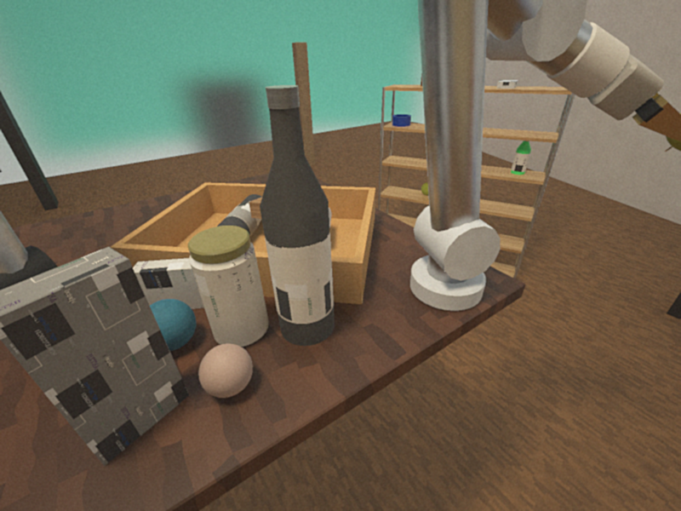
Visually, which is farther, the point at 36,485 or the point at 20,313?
the point at 36,485

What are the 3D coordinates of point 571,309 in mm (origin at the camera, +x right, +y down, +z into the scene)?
(1149, 269, 1609)

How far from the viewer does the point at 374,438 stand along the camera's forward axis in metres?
1.10

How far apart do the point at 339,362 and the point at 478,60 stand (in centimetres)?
36.5

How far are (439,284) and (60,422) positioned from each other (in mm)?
480

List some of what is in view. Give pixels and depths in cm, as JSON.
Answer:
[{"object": "ball", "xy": [226, 370], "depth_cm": 33.7}, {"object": "jar", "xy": [229, 284], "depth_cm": 36.8}, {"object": "box", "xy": [168, 281], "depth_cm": 46.4}]

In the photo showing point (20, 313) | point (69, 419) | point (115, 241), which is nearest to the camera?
point (20, 313)

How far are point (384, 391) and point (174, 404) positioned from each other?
1027mm

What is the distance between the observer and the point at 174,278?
46.3 centimetres

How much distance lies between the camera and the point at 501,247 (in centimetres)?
173.8

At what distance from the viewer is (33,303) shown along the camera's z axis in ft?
0.74

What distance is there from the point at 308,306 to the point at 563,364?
1.40m

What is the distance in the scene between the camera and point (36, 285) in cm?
24.0

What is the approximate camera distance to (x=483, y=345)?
1.43 meters

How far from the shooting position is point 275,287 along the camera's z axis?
1.294 feet

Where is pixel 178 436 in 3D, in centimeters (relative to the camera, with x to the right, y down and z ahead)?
(-16.5, 18.4, 32.9)

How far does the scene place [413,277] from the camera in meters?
0.50

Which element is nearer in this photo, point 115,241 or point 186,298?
point 186,298
